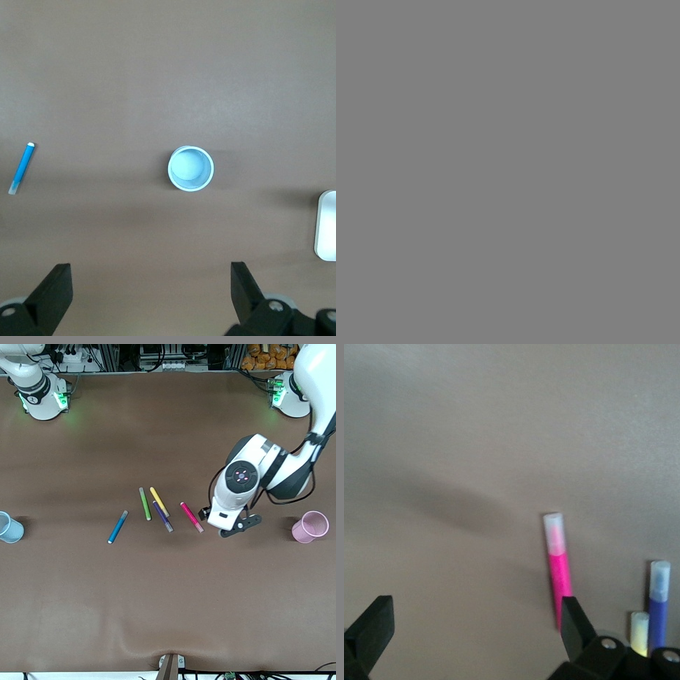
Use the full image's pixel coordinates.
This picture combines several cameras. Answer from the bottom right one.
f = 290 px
Prompt: whats the distance gripper tips -> the pink marker @ 558,570
Response: around 11.8 cm

